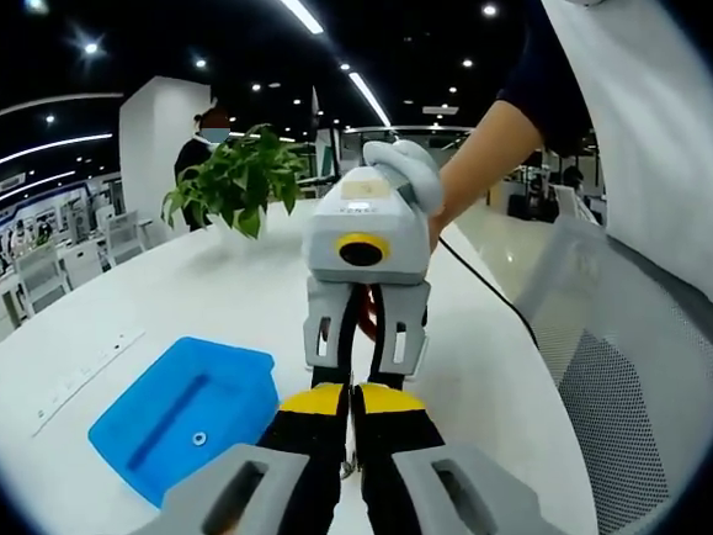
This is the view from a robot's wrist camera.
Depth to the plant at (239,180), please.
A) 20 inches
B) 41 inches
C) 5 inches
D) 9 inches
A
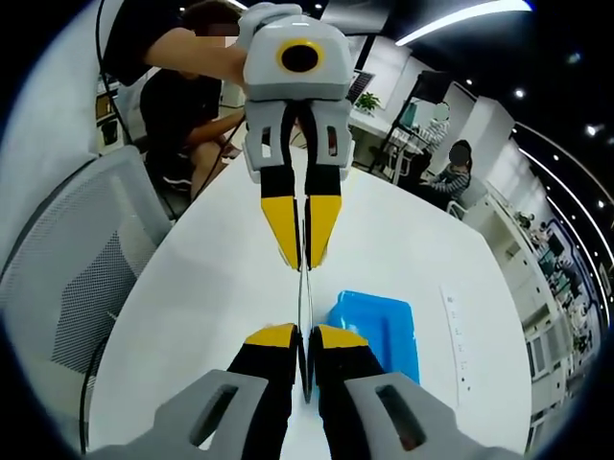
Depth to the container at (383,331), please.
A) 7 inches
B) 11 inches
B
